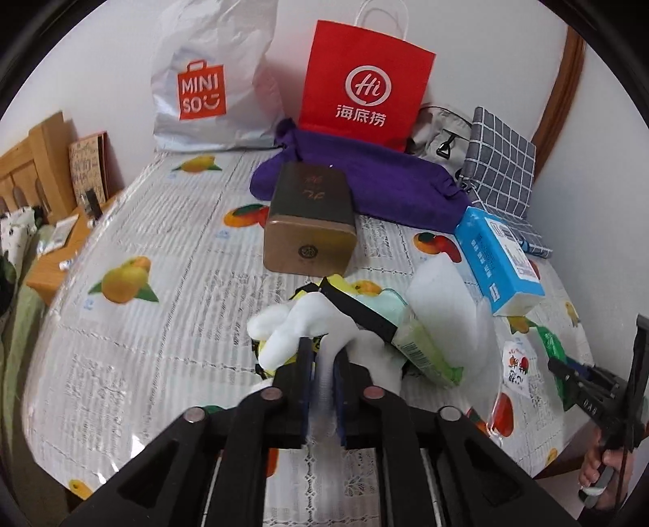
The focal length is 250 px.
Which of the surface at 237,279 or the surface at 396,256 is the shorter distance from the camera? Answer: the surface at 237,279
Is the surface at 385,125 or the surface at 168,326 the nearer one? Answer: the surface at 168,326
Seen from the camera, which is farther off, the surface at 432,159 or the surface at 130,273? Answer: the surface at 432,159
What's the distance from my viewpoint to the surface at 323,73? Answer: 12.9 in
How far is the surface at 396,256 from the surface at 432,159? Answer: 12.7 in
